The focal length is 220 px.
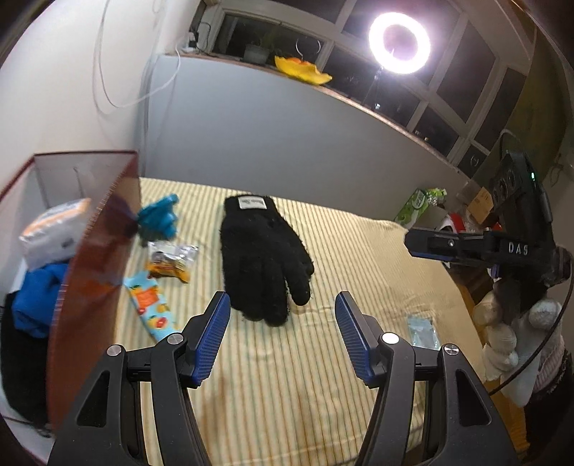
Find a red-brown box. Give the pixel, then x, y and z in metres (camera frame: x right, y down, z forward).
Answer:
[93,258], at (-0.143, 0.015, 0.122)

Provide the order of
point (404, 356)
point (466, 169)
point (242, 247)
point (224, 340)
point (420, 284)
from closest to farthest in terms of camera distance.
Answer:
point (404, 356), point (224, 340), point (242, 247), point (420, 284), point (466, 169)

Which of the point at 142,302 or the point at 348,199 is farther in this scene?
the point at 348,199

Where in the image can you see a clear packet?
(423,331)

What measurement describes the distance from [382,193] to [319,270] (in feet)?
2.42

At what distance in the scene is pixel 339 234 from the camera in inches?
14.96

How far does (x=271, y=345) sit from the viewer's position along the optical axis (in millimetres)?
208

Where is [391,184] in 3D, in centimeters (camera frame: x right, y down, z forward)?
(47.5, -23.1, 85.4)

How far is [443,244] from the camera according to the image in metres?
0.13

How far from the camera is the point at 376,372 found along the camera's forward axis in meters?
0.06

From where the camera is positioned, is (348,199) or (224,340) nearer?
(224,340)

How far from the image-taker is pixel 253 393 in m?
0.17

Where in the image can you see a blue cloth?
(39,297)

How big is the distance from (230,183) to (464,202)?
1.28 metres

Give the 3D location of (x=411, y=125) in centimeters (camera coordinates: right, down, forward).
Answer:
(103.9, -90.0, 138.8)

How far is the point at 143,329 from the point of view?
0.559 feet

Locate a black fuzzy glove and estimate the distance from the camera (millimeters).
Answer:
[263,258], 247 millimeters

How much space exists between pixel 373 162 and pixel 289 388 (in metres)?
0.81

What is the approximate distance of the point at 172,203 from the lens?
0.808ft

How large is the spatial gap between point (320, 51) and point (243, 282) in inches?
55.73

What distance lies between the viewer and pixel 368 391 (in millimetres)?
193

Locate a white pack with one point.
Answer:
(53, 229)

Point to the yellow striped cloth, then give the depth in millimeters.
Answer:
[323, 376], 197 millimeters
